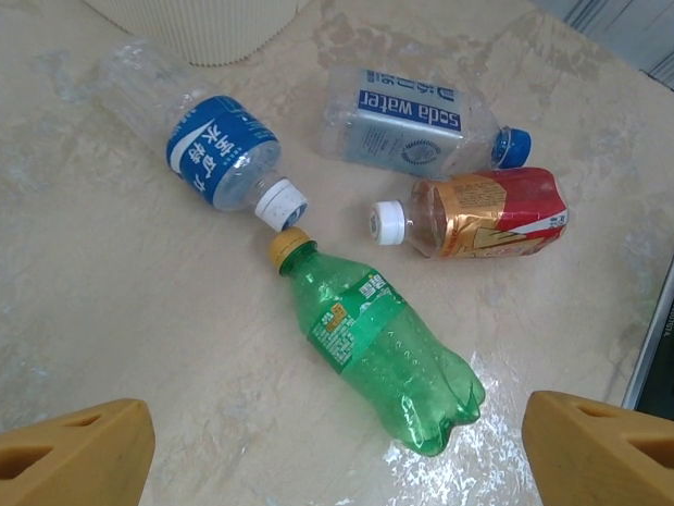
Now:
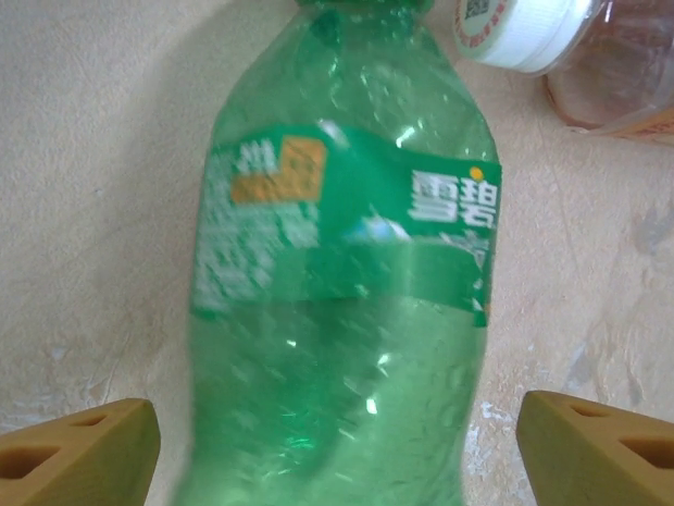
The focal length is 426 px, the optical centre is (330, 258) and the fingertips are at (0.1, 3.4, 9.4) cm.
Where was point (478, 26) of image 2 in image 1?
[376, 233]
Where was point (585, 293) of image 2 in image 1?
[466, 328]
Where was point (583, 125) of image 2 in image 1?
[428, 257]
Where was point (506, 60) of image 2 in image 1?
[388, 242]
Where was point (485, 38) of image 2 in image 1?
[378, 236]
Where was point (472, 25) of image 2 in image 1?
[374, 233]
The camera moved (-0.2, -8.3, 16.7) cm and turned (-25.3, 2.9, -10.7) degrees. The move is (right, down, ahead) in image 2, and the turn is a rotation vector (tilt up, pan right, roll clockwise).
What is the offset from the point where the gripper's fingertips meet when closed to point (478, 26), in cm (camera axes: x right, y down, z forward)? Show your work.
Same point in image 1: (376, 233)
Lens distortion: small
Without the rotation = (376, 233) rotated by (25.3, -2.9, 10.7) degrees = (382, 36)
Shift in x = 382 − 478 = -96 px
Pixels from centre = 382 − 330 = 52 px
Depth = (focal length × move right − pixels from centre × move ahead) / shift = (426 × (-0.2) − 52 × 16.7) / (-96) = (-85.2 − 868.4) / (-96) = -953.6 / (-96) = 9.9 cm
Right of the camera = (x − centre x) × depth / focal length = (478 − 330) × 9.9 / 426 = 3.4 cm
Down from the camera = (y − centre y) × depth / focal length = (26 − 258) × 9.9 / 426 = -5.4 cm
Offset = (right, down, depth) − fingertips = (3.4, -5.4, 9.9) − (0.1, 3.4, 9.4) = (3.3, -8.8, 0.5) cm
Would closing now pinch that exact spot? no
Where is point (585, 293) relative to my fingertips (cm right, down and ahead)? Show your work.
Same point in image 1: (466, 328)
Lens distortion: small
Without the rotation = (466, 328) rotated by (25.3, -2.9, 10.7) degrees = (447, 160)
Shift in x = 447 − 585 = -138 px
Pixels from centre = 447 − 330 = 117 px
Depth = (focal length × move right − pixels from centre × move ahead) / shift = (426 × (-0.2) − 117 × 16.7) / (-138) = (-85.2 − 1953.9) / (-138) = -2039.1 / (-138) = 14.8 cm
Right of the camera = (x − centre x) × depth / focal length = (585 − 330) × 14.8 / 426 = 8.9 cm
Down from the camera = (y − centre y) × depth / focal length = (293 − 258) × 14.8 / 426 = 1.2 cm
Offset = (right, down, depth) − fingertips = (8.9, 1.2, 14.8) − (0.1, 3.4, 9.4) = (8.8, -2.2, 5.4) cm
Would closing now pinch that exact spot? no
